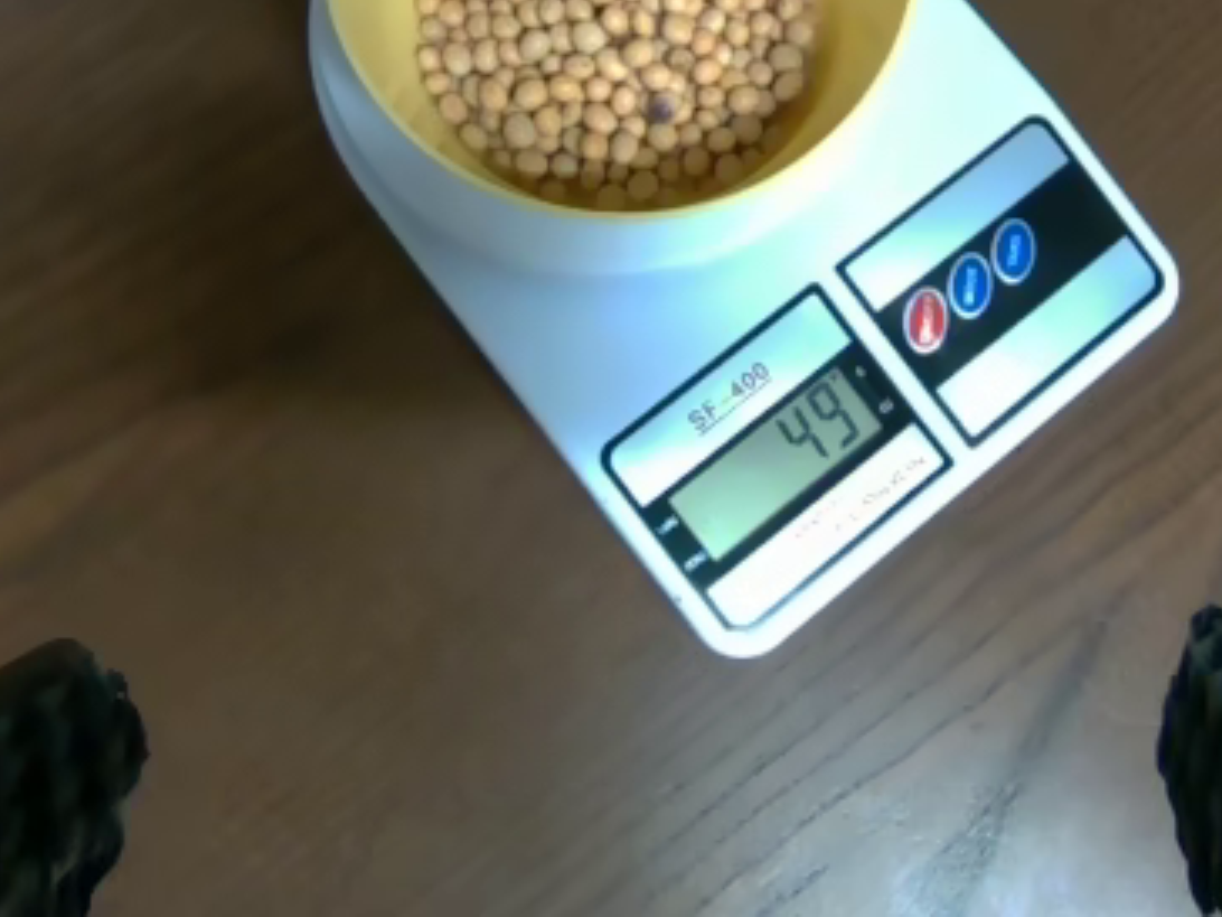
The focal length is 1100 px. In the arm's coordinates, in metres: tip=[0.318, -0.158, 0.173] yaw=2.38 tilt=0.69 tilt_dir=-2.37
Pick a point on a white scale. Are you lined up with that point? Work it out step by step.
White scale: pixel (867, 347)
Going straight down, the gripper lands at: (624, 621)
Offset right in the image ≈ 0.058 m
Offset up in the image ≈ 0.065 m
Image right, in the arm's axes = (cos(yaw), sin(yaw)) = (cos(2.38), sin(2.38)) = (-0.724, 0.690)
Image up, in the arm's axes = (-sin(yaw), cos(yaw)) = (-0.690, -0.724)
Move = offset right × image right + offset up × image up = 0.058 × (-0.724, 0.690) + 0.065 × (-0.690, -0.724) = (-0.087, -0.007) m
New position = tip + move = (0.318, -0.158) + (-0.087, -0.007) = (0.231, -0.165) m
Length of the move = √((-0.087)² + (-0.007)²) = 0.087 m
Lined up (within 0.02 m)? 0.087 ≥ 0.02, so no
